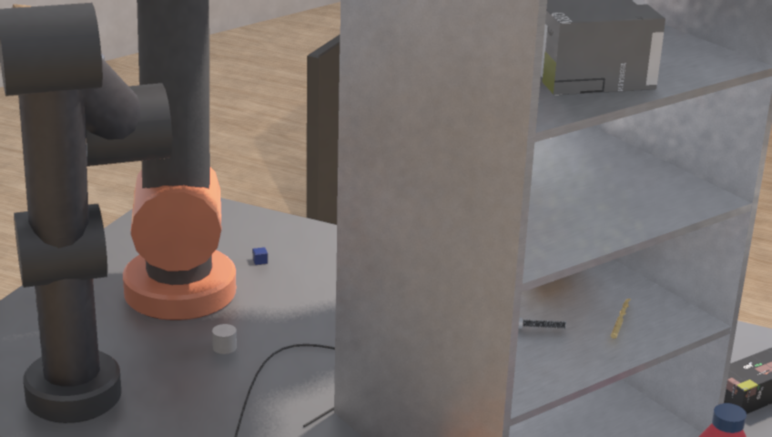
### Estimate the camera's range to the bolt at <541, 323>.
1.36 metres

### How far does the camera sit from pixel <734, 255>?
1.35 metres

### What depth would a depth sensor at the camera report for pixel <218, 190>?
1.69 metres

### The box at <601, 46> is how far from the block at <259, 256>?
0.73 metres

